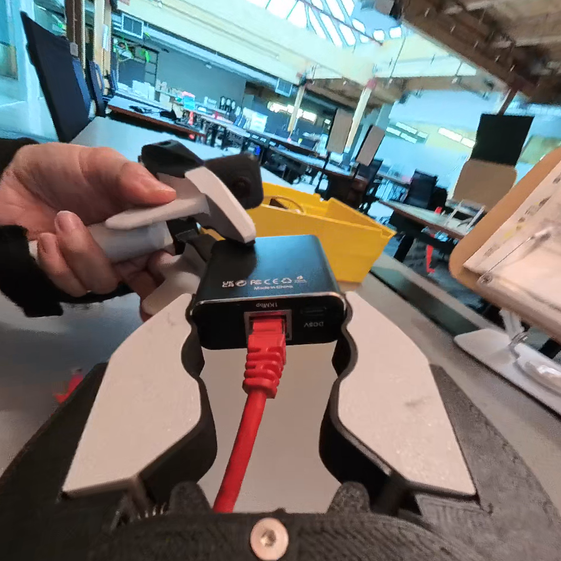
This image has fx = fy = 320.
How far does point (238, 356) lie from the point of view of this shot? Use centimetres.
29.4 cm.

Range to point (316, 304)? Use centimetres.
11.0 cm.

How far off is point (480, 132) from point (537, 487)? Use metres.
2.244 m.

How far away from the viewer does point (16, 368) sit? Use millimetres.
209 mm.

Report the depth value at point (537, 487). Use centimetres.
5.9 cm.

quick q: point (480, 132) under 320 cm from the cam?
Yes.

